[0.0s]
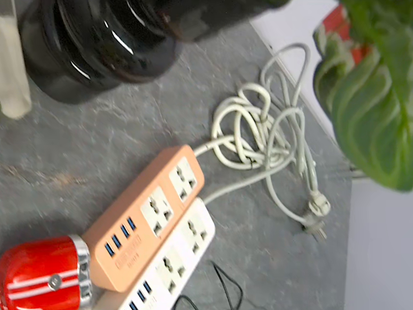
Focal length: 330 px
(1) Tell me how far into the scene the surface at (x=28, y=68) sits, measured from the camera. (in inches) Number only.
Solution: 9.5
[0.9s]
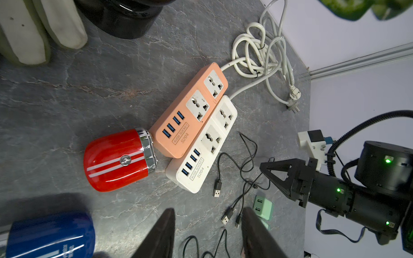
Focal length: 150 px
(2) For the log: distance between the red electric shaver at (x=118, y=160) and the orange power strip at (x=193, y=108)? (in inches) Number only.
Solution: 4.5
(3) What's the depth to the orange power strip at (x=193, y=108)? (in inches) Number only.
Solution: 8.7
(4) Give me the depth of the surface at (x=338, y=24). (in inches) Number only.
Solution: 19.5
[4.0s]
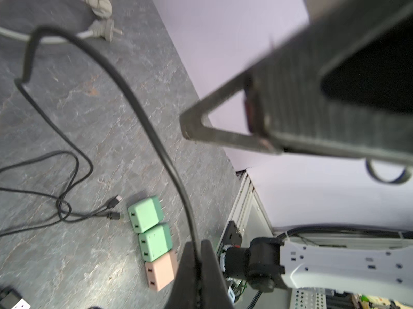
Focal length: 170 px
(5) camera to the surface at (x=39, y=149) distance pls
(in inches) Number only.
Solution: 7.7
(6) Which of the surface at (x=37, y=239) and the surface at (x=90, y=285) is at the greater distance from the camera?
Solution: surface at (x=90, y=285)
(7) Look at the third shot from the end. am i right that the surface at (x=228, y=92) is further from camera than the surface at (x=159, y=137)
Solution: yes
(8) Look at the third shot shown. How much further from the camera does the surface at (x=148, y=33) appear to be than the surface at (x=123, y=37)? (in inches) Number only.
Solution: 2.6
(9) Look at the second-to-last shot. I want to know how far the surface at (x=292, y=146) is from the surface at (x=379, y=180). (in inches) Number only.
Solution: 12.9
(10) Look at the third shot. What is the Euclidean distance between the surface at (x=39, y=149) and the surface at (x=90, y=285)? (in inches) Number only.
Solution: 6.7
